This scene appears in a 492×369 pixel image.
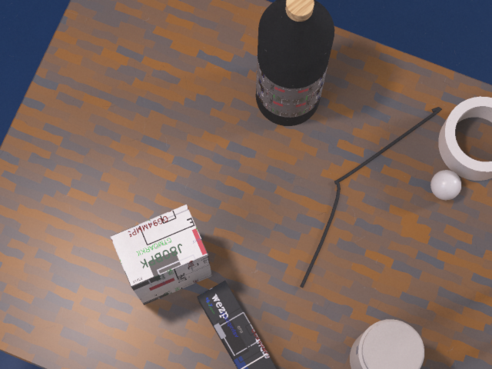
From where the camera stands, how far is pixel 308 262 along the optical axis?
1.382 meters

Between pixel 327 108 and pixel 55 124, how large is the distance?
37.0 cm

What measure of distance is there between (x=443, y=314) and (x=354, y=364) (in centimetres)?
15.1

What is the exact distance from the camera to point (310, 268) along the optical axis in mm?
1376

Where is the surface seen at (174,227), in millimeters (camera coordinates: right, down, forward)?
(-83, 50, 1224)

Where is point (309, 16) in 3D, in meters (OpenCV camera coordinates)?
(0.069, -0.183, 1.144)

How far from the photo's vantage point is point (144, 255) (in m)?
1.216

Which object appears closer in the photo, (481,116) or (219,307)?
(219,307)

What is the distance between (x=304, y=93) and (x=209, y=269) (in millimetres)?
250

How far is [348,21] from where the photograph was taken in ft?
7.231

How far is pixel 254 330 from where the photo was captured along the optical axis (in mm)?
1321

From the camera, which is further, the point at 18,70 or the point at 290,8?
the point at 18,70

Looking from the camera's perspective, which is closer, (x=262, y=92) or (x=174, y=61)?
(x=262, y=92)

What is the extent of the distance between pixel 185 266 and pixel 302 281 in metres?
0.205

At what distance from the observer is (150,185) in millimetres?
1406

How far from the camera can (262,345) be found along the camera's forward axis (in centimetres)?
131.6

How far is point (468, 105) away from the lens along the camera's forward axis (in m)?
1.384
